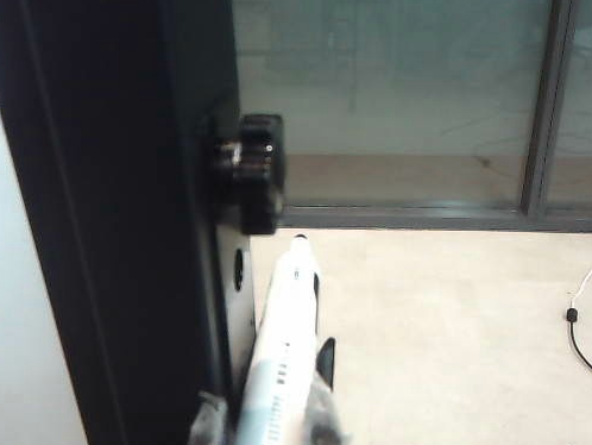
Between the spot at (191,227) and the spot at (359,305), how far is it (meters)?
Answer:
1.485m.
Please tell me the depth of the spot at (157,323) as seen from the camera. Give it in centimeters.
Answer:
9.5cm.
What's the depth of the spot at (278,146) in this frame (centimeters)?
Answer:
9.6cm.
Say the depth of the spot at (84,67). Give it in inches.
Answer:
3.0in.
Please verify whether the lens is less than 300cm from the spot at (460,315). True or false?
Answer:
True.
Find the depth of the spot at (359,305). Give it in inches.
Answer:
60.6in.
